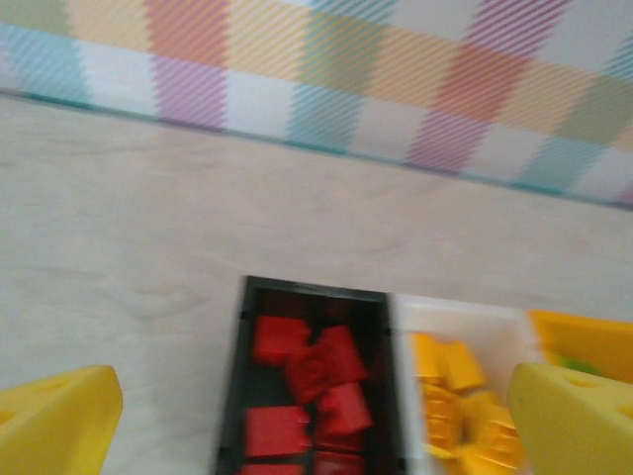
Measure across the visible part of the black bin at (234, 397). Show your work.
Real size ~ 11.7 cm
Opposite edges: (230, 375), (399, 375)
Size in pixels = 399 - 230 = 169 px
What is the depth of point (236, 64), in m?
0.463
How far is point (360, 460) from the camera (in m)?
0.289
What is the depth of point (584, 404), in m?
0.070
